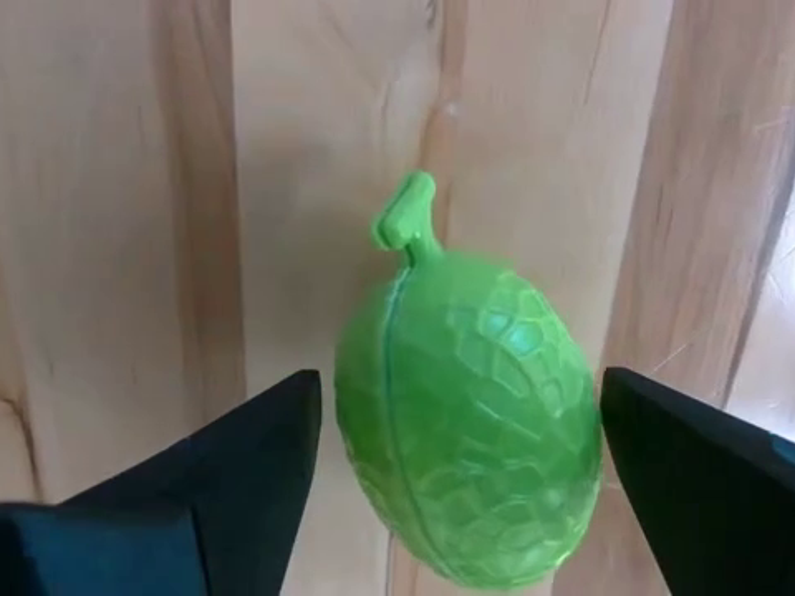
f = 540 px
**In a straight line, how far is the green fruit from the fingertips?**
0.019 m in a straight line.

